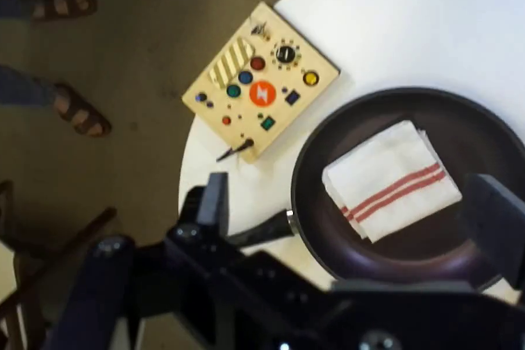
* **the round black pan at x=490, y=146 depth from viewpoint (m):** 0.575
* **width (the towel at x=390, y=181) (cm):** 15.7
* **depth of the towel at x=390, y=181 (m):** 0.601
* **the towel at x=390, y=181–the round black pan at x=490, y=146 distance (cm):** 13.8
